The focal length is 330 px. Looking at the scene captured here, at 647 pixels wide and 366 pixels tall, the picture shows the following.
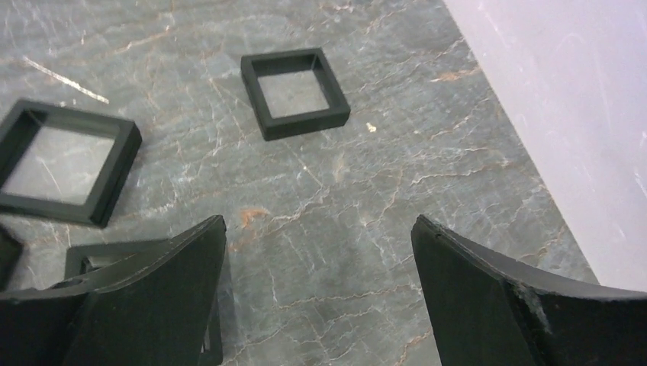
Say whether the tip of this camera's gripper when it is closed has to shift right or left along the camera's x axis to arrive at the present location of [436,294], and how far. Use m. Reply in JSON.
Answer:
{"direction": "right", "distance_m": 0.042}

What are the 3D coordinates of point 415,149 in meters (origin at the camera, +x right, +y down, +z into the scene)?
(0.079, -0.029, 0.277)

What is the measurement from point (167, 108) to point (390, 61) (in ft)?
0.674

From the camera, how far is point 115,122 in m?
0.213

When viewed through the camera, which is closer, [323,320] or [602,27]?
[323,320]

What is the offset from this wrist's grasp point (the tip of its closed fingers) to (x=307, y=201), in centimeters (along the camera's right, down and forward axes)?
(-0.8, -0.4, 8.6)

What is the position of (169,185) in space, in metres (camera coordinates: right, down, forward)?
(-0.101, 0.001, 0.218)

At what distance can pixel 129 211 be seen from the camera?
20.6 cm

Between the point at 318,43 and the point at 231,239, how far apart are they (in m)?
0.200

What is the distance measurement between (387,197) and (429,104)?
0.367 ft

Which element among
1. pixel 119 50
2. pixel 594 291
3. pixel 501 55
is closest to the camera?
pixel 594 291

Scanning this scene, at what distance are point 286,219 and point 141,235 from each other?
0.090m

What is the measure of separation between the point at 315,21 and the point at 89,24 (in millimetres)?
191

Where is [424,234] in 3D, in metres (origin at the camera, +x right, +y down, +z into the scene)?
(0.041, 0.020, 0.130)

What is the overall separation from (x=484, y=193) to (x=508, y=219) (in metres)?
0.027

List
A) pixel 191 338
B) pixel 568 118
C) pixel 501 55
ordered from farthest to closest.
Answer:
pixel 501 55
pixel 568 118
pixel 191 338

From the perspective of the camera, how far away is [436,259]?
11.7cm

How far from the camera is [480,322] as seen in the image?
8.6 cm

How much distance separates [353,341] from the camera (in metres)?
0.201

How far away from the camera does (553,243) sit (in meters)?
0.267

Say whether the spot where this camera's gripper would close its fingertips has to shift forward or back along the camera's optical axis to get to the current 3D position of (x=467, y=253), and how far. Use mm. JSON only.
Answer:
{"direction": "back", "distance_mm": 53}

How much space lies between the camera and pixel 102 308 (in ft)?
0.214

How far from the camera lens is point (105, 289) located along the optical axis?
0.229ft

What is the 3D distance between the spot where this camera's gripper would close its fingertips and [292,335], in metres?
0.088

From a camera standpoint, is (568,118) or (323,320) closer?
(323,320)

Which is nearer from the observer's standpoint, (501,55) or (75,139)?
(75,139)

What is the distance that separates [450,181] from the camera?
0.270 meters
